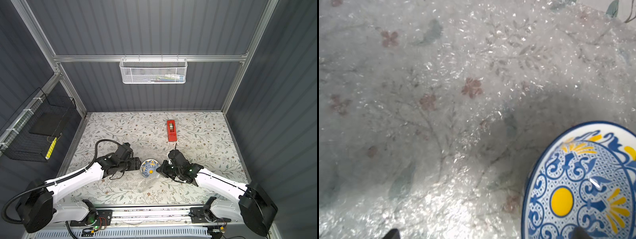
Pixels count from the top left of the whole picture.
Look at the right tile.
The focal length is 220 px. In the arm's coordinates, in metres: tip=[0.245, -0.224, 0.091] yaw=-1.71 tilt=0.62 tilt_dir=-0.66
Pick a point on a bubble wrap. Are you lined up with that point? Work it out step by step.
Bubble wrap: pixel (443, 73)
Where the gripper would land if lowered vertically: (451, 191)
Gap right in the picture ≈ -0.008 m
Gap up in the picture ≈ 0.086 m
Picture right, in the arm's axes = (cos(yaw), sin(yaw)) = (cos(-1.71), sin(-1.71)) = (-0.139, -0.990)
Picture up, in the arm's axes = (-sin(yaw), cos(yaw)) = (0.990, -0.139)
Move = gap right × picture right + gap up × picture up = -0.008 × (-0.139, -0.990) + 0.086 × (0.990, -0.139) = (0.086, -0.004) m
Goal = tip + move = (0.245, -0.224) + (0.086, -0.004) = (0.331, -0.228) m
Distance to move = √(0.086² + (-0.004)²) = 0.086 m
Lined up (within 0.02 m)? 0.086 ≥ 0.02, so no
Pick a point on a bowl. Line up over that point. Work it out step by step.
Bowl: pixel (593, 191)
Where the gripper would land if lowered vertically: (451, 191)
Gap right in the picture ≈ 0.123 m
Gap up in the picture ≈ -0.006 m
Picture right, in the arm's axes = (cos(yaw), sin(yaw)) = (cos(-1.71), sin(-1.71)) = (-0.139, -0.990)
Picture up, in the arm's axes = (-sin(yaw), cos(yaw)) = (0.990, -0.139)
Move = gap right × picture right + gap up × picture up = 0.123 × (-0.139, -0.990) + (-0.006) × (0.990, -0.139) = (-0.023, -0.121) m
Goal = tip + move = (0.245, -0.224) + (-0.023, -0.121) = (0.222, -0.345) m
Distance to move = √((-0.023)² + (-0.121)²) = 0.123 m
Lined up before the move (within 0.02 m)? 0.123 ≥ 0.02, so no
